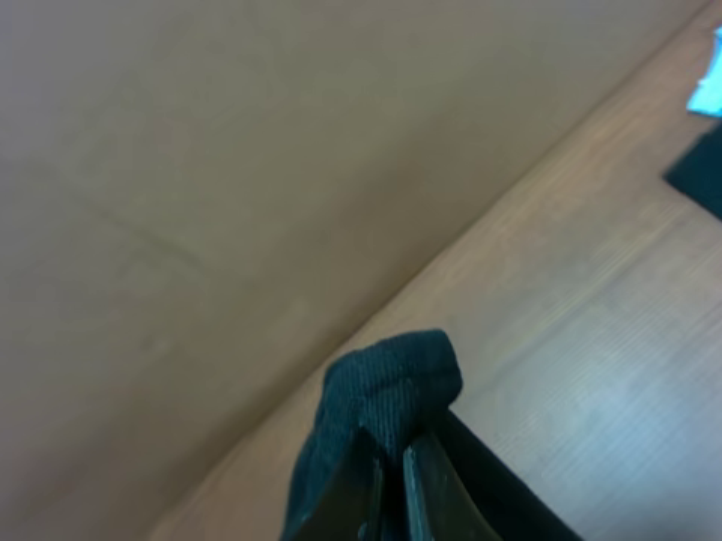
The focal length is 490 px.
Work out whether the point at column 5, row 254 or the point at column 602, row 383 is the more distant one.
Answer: The point at column 602, row 383.
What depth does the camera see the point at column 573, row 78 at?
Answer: 522 mm.
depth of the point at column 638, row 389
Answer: 426 mm.
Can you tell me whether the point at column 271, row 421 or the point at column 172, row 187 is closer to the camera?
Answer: The point at column 172, row 187.
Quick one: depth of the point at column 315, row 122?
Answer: 418 mm.
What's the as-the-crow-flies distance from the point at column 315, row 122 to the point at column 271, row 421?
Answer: 416 mm.
